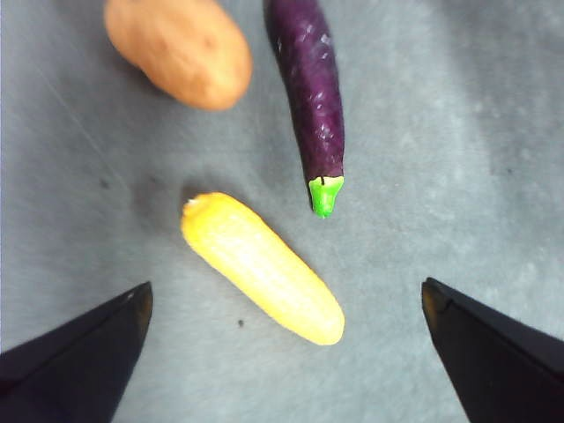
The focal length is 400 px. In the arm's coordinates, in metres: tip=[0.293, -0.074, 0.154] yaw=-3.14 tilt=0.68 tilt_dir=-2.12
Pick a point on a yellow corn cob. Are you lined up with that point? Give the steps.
Yellow corn cob: pixel (224, 231)
Spot straight below the gripper: (204, 295)
Offset right in the image ~ 0.002 m
Offset up in the image ~ 0.036 m
Image right, in the arm's axes = (cos(yaw), sin(yaw)) = (cos(-3.14), sin(-3.14)) = (-1.000, -0.002)
Image up, in the arm's axes = (-sin(yaw), cos(yaw)) = (0.002, -1.000)
Move = offset right * image right + offset up * image up = 0.002 * (-1.000, -0.002) + 0.036 * (0.002, -1.000) = (-0.002, -0.036) m
Target = tip + move = (0.293, -0.074) + (-0.002, -0.036) = (0.291, -0.110) m
Length of the move = sqrt((-0.002)**2 + (-0.036)**2) = 0.036 m
Lined up (within 0.02 m)? 0.036 >= 0.02, so no
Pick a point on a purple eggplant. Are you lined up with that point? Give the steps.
Purple eggplant: pixel (296, 25)
Spot straight below the gripper: (204, 295)
Offset right in the image ~ 0.050 m
Offset up in the image ~ 0.185 m
Image right, in the arm's axes = (cos(yaw), sin(yaw)) = (cos(-3.14), sin(-3.14)) = (-1.000, -0.002)
Image up, in the arm's axes = (-sin(yaw), cos(yaw)) = (0.002, -1.000)
Move = offset right * image right + offset up * image up = 0.050 * (-1.000, -0.002) + 0.185 * (0.002, -1.000) = (-0.050, -0.185) m
Target = tip + move = (0.293, -0.074) + (-0.050, -0.185) = (0.243, -0.259) m
Length of the move = sqrt((-0.050)**2 + (-0.185)**2) = 0.192 m
Lined up (within 0.02 m)? 0.192 >= 0.02, so no
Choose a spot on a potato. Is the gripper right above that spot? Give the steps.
Potato: pixel (187, 44)
Spot straight below the gripper: (204, 295)
Offset right in the image ~ -0.026 m
Offset up in the image ~ 0.139 m
Image right, in the arm's axes = (cos(yaw), sin(yaw)) = (cos(-3.14), sin(-3.14)) = (-1.000, -0.002)
Image up, in the arm's axes = (-sin(yaw), cos(yaw)) = (0.002, -1.000)
Move = offset right * image right + offset up * image up = -0.026 * (-1.000, -0.002) + 0.139 * (0.002, -1.000) = (0.026, -0.139) m
Target = tip + move = (0.293, -0.074) + (0.026, -0.139) = (0.319, -0.213) m
Length of the move = sqrt(0.026**2 + (-0.139)**2) = 0.141 m
Lined up (within 0.02 m)? 0.141 >= 0.02, so no
